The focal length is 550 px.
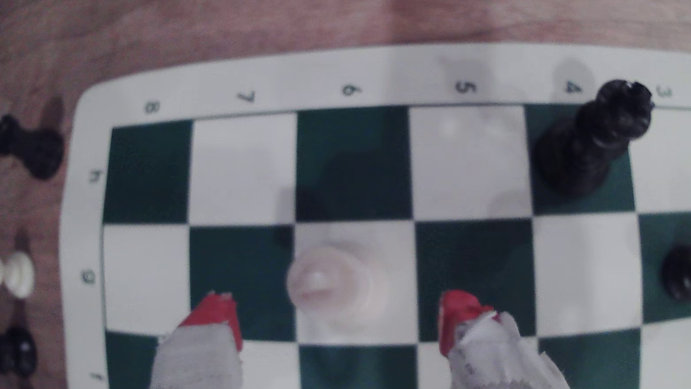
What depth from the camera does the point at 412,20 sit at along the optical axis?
0.599 ft

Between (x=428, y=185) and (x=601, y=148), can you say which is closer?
(x=601, y=148)

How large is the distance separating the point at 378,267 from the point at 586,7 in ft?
0.401

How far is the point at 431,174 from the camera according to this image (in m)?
0.171

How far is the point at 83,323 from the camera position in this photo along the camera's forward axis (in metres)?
0.177

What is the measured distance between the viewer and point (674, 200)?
0.157 metres

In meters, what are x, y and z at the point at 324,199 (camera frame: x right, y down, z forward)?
(-0.007, 0.001, 0.174)

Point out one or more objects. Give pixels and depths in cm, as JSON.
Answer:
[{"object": "board mat", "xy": [81, 205], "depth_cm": 18.6}]

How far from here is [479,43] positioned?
7.00 inches

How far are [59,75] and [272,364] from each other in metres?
0.153

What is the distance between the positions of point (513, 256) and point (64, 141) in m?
0.178

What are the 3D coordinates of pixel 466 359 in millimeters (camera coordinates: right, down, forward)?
(21, 29, 91)

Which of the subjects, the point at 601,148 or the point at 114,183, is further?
the point at 114,183

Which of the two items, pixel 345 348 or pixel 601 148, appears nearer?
pixel 601 148

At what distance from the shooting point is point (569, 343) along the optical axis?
0.154m

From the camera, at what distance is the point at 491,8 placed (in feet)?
0.590

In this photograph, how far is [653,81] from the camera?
0.545 ft

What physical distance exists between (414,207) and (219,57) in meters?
0.090
